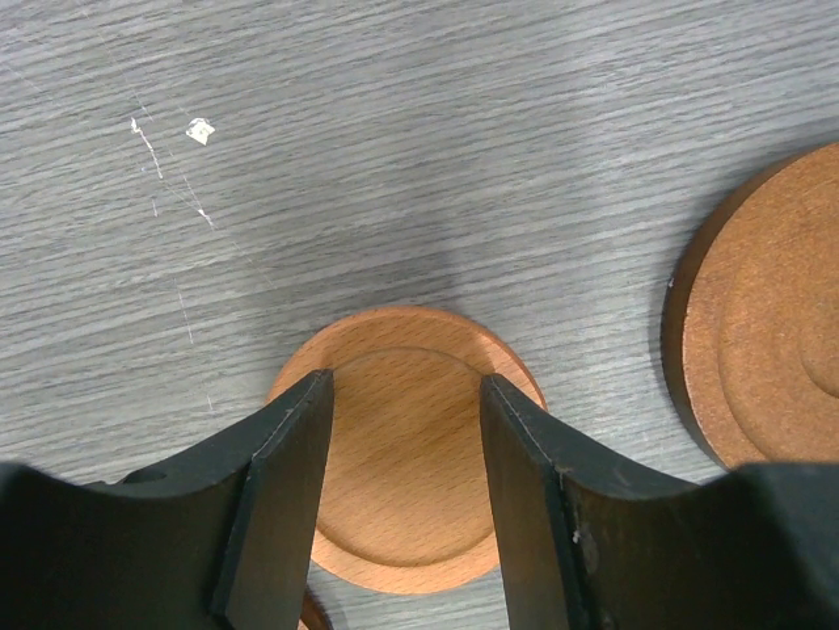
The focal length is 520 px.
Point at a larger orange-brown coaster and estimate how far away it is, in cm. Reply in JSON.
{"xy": [407, 528], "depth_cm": 15.6}
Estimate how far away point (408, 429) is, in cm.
15.2
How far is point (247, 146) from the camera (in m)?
0.150
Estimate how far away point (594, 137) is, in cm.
14.7
